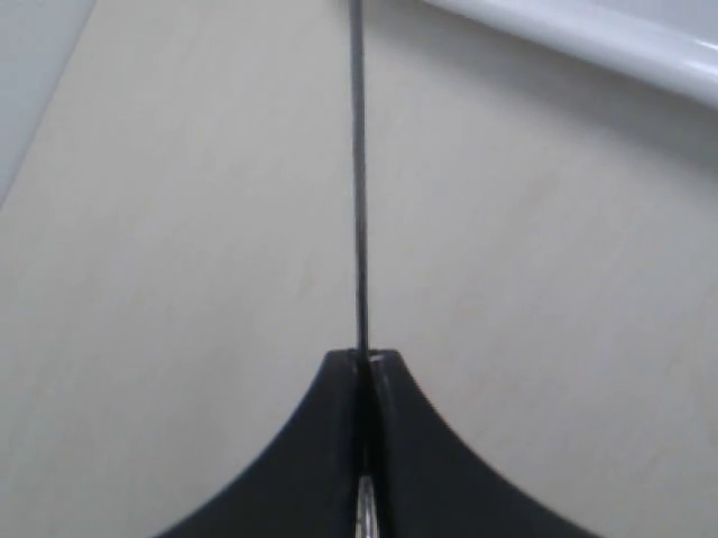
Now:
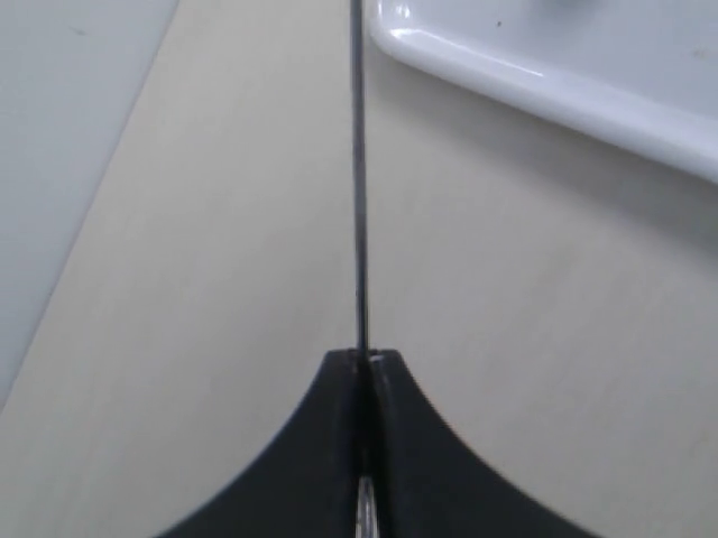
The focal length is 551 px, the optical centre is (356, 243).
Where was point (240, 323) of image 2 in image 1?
[204, 255]
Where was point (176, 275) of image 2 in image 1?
[133, 207]
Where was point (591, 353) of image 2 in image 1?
[577, 273]
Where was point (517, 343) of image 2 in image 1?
[501, 266]
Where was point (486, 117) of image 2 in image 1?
[474, 34]
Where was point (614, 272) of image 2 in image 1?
[603, 191]
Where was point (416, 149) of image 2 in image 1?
[399, 69]
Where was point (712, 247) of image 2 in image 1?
[705, 162]
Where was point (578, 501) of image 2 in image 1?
[559, 420]
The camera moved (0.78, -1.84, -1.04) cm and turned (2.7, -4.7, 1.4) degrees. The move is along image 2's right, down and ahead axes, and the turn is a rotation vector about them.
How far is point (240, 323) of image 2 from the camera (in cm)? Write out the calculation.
In image 1: (204, 255)
Lens distortion: small
With the camera's turn undone = (204, 255) rotated by (-2.7, 4.7, -1.4) degrees = (252, 284)
Shift in y = 284 - 323 = -39 px
Pixels from centre = 284 - 243 = 41 px
Depth = (focal length * move down - pixels from centre * move ahead) / shift = (551 * (-1.84) - 41 * (-1.04)) / (-39) = (-1013.84 - (-42.64)) / (-39) = -971.2 / (-39) = 24.9 cm
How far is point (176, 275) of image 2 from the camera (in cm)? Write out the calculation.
In image 1: (133, 207)
Lens distortion: small
With the camera's turn undone = (133, 207) rotated by (-2.7, 4.7, -1.4) degrees = (184, 238)
Shift in y = 238 - 275 = -37 px
Pixels from centre = 238 - 243 = -5 px
Depth = (focal length * move down - pixels from centre * move ahead) / shift = (551 * (-1.84) - (-5) * (-1.04)) / (-37) = (-1013.84 - 5.2) / (-37) = -1019.04 / (-37) = 27.5 cm
